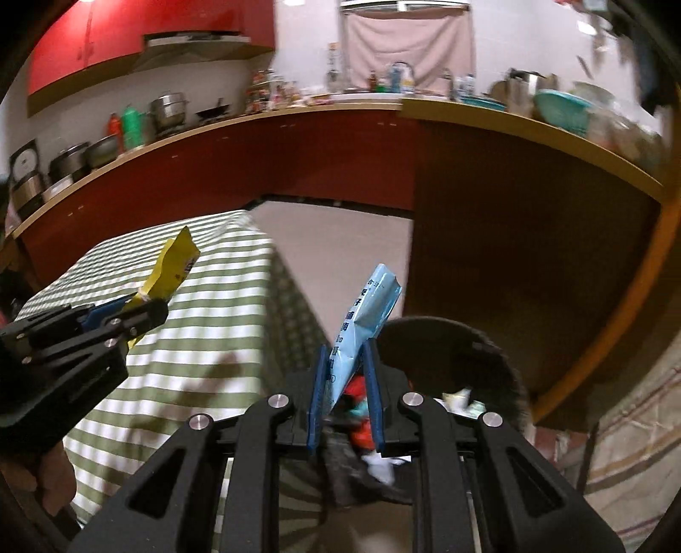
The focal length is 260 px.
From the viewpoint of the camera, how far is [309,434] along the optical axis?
68 mm

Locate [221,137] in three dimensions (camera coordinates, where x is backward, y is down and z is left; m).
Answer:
(-1.439, -1.030, 0.846)

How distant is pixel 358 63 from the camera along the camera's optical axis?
62.38 inches

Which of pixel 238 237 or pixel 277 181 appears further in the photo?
pixel 277 181

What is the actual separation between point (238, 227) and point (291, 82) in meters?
2.170

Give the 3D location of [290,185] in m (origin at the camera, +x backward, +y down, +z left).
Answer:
(-1.902, -0.788, 0.428)

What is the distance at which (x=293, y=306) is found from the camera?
0.437 metres

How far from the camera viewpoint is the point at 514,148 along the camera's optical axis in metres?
0.331

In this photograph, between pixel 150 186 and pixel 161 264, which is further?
pixel 150 186

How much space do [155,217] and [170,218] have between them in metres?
0.112

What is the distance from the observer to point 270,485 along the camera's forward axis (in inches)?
1.87

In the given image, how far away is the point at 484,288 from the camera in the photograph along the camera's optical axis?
52.6 cm

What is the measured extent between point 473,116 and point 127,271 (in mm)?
626

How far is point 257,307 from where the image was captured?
0.251 m

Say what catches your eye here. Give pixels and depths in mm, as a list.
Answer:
- black trash bin (447, 340): 300 mm
- yellow wrapper (173, 272): 158 mm
- light blue packet (366, 315): 129 mm
- striped table (204, 306): 248 mm

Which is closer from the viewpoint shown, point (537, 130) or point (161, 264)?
point (161, 264)

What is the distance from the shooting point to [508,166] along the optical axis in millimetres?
357

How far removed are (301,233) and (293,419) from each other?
160.3cm
